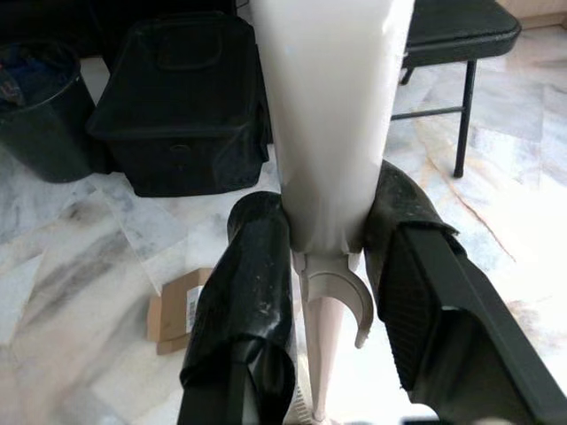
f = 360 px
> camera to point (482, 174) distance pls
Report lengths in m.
0.991 m.
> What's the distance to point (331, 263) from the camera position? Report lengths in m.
0.090 m.
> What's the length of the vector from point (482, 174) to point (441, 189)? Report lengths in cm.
13.2 cm.
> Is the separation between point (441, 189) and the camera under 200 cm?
Yep.
